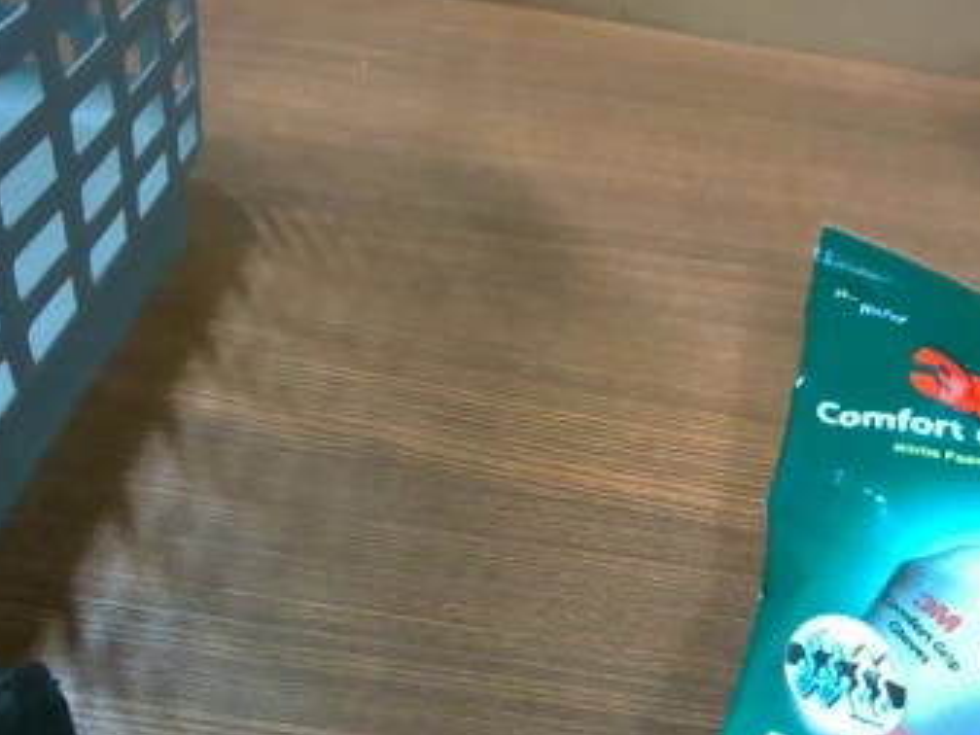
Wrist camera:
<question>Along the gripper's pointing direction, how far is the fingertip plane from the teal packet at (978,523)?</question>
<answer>16.1 centimetres more.</answer>
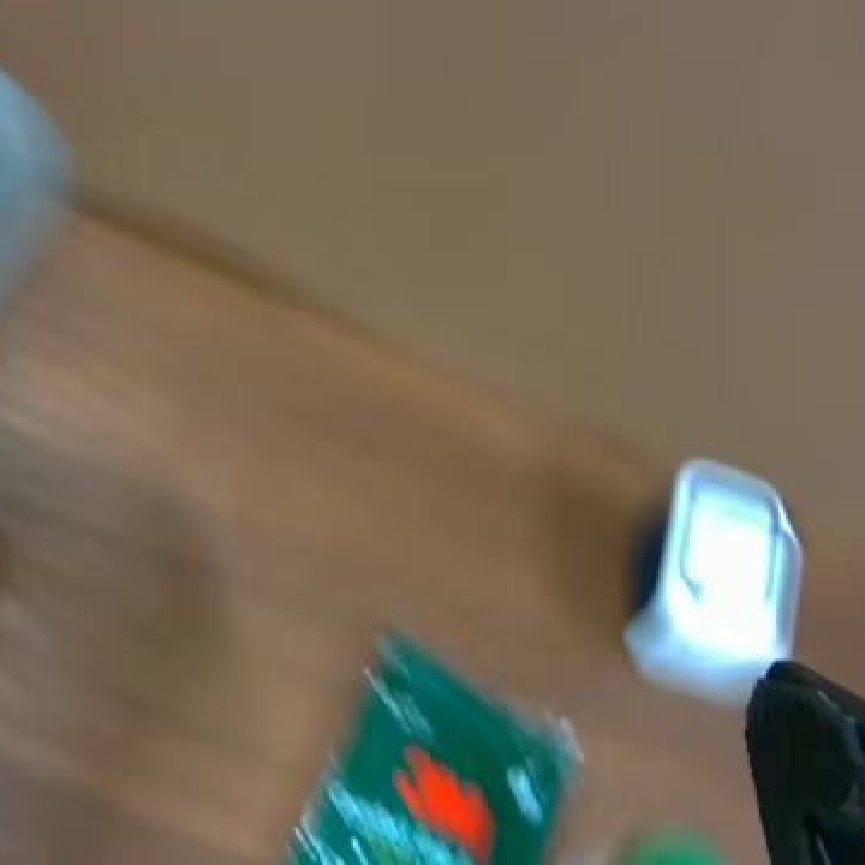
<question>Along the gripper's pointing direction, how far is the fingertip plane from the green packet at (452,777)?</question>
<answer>25.2 centimetres more.</answer>
